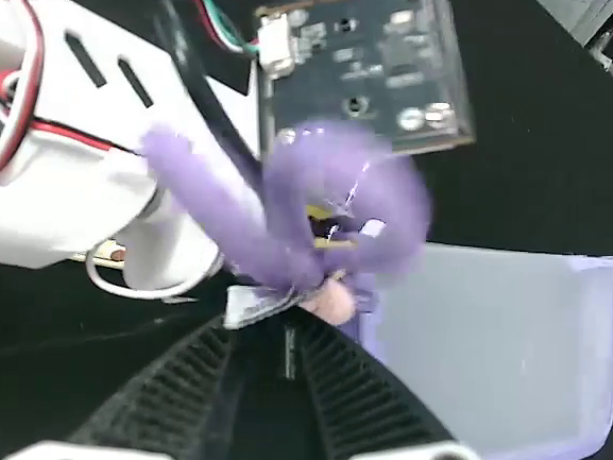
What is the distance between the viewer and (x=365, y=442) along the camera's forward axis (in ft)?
0.263

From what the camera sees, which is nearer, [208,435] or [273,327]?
[208,435]

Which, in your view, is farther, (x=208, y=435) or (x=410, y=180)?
(x=410, y=180)

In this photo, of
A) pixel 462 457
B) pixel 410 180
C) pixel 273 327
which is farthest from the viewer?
pixel 410 180

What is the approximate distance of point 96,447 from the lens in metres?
0.073

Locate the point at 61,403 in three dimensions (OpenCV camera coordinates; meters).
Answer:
(-0.119, 0.084, 0.233)

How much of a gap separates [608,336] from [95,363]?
1.012 ft

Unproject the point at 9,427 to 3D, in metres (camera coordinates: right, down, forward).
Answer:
(-0.139, 0.093, 0.224)

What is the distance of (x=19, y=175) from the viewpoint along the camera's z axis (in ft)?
0.430

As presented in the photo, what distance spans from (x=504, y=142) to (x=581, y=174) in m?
0.065

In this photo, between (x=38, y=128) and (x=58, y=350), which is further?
(x=58, y=350)

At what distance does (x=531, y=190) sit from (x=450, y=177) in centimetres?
6.2

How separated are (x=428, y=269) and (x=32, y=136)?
230 mm

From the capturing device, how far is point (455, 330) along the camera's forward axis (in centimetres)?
28.0

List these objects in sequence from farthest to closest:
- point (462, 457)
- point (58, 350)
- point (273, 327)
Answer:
point (58, 350) → point (273, 327) → point (462, 457)

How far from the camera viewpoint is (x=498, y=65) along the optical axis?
0.358m

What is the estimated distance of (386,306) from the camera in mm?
280

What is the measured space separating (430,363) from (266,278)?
18.9 cm

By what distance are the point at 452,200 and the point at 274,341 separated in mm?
232

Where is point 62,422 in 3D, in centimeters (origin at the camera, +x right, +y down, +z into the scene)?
(-11.8, 9.3, 23.1)

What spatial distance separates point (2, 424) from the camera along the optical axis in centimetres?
22.3

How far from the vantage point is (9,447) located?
222 millimetres

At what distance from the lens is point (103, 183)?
14.2 cm
